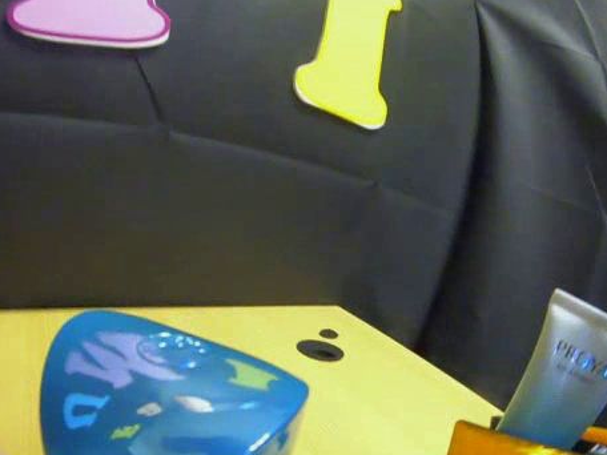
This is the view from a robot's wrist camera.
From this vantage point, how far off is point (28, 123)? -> About 13.0in.
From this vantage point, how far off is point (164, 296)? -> About 19.4in.
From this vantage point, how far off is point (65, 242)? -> About 15.7in.
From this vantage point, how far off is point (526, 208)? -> About 25.8in.
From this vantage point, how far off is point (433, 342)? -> About 29.9in.
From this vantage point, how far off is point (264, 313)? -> About 21.9in.
